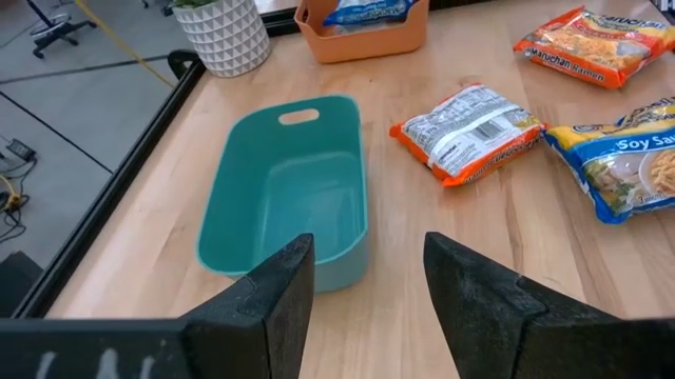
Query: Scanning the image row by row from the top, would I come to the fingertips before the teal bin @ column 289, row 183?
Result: No.
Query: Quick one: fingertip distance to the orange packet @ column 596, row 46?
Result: 17.4 inches.
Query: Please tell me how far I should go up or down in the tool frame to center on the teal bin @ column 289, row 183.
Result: Down by 3.0 inches.
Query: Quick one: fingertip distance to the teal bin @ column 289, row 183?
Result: 12.4 inches.
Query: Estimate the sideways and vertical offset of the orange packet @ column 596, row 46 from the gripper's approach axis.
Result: Right by 11.2 inches, up by 3.2 inches.
